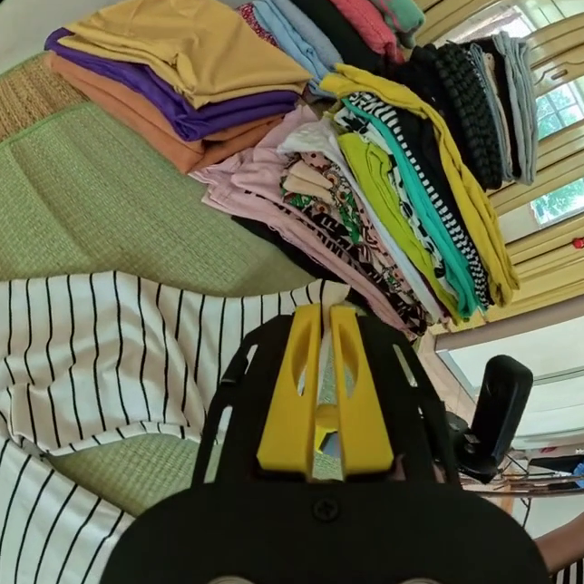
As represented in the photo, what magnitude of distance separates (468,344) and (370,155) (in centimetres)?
230.8

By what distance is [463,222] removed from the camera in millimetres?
354

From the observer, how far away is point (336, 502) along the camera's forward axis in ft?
0.14

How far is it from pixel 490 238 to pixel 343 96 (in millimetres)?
348

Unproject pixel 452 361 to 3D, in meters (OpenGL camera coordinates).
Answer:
(1.699, -0.715, -2.285)

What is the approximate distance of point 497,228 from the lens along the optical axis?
0.35 m

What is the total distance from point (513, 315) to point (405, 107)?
7.000 ft

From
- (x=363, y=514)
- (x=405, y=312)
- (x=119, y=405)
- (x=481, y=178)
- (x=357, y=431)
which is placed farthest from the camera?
(x=481, y=178)

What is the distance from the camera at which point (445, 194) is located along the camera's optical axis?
0.35m

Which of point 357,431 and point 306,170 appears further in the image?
point 306,170

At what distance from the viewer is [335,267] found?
483mm

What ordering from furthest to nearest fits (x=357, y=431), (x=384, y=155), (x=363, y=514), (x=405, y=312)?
(x=405, y=312), (x=384, y=155), (x=357, y=431), (x=363, y=514)

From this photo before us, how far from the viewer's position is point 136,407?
27.0cm

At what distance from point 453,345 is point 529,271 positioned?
1.11 m

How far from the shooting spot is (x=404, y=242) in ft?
1.37

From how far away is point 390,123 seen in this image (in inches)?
12.88

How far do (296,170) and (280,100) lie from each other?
0.22 metres

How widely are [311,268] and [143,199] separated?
33.0 centimetres

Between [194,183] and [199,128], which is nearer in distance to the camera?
[199,128]

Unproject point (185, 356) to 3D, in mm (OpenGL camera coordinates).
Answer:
(-148, -86, -330)

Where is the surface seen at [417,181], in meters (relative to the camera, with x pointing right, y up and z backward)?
(0.195, 0.182, -0.358)

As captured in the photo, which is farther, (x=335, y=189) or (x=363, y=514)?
(x=335, y=189)

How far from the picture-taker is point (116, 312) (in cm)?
29.3
